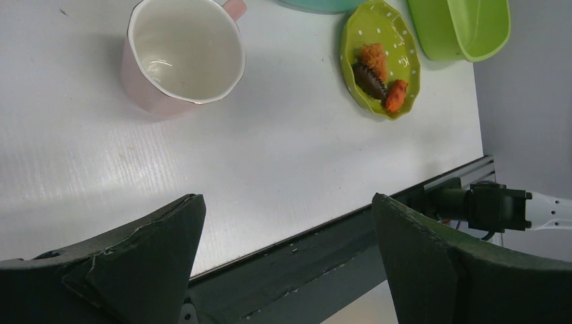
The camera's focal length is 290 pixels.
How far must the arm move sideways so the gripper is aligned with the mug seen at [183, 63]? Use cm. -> left 10.5
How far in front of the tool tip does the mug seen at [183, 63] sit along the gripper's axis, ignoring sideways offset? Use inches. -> 7.1
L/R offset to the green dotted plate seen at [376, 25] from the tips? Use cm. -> right 14.3
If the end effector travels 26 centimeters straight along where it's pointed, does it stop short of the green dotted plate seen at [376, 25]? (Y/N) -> Y.
